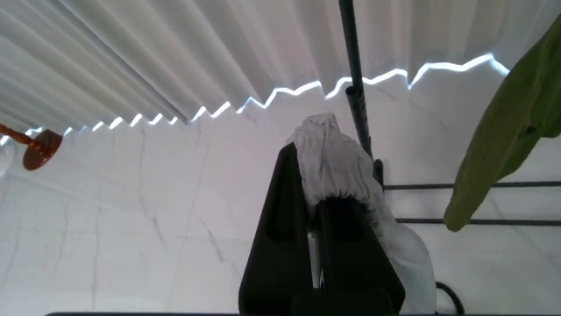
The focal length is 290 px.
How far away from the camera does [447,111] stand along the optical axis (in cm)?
127.9

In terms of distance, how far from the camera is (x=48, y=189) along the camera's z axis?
6.699 ft

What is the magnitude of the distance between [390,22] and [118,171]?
5.938 ft

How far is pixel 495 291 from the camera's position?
94.5 centimetres

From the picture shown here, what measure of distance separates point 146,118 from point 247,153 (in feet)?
2.864

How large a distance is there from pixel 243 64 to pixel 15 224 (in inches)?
77.48

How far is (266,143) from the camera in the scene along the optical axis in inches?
61.53

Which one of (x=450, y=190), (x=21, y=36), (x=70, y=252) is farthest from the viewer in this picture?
(x=70, y=252)

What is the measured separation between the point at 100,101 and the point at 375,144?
1731mm

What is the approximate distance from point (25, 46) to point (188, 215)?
1.210 m

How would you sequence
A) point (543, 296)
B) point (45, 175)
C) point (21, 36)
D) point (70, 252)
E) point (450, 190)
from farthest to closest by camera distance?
point (45, 175)
point (70, 252)
point (21, 36)
point (450, 190)
point (543, 296)

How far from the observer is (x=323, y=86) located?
1500 millimetres

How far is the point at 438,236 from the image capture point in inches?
42.56

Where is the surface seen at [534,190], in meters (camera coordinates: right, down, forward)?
(0.944, 0.117, 1.036)

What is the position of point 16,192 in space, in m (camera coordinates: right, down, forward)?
(-2.002, 0.262, 2.148)

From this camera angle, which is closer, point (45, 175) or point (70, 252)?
point (70, 252)

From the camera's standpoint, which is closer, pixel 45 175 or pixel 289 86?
pixel 289 86

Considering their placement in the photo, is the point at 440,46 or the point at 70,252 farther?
the point at 70,252

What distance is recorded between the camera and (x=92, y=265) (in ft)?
5.106

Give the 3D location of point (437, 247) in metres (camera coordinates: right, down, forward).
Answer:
(0.604, 0.335, 1.064)

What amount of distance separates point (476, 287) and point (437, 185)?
0.381 metres

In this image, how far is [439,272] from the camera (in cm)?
100.6

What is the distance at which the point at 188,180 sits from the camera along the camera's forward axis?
1.643m
